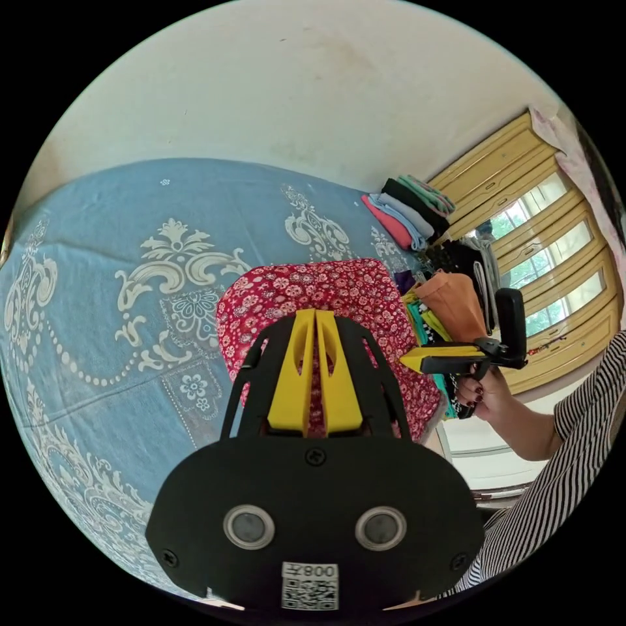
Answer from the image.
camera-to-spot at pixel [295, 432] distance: 62 millimeters
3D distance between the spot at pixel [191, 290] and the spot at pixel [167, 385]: 170 millimeters
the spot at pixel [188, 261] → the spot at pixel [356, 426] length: 386 millimeters
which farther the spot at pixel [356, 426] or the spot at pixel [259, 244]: The spot at pixel [259, 244]
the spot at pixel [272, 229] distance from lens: 449 millimeters
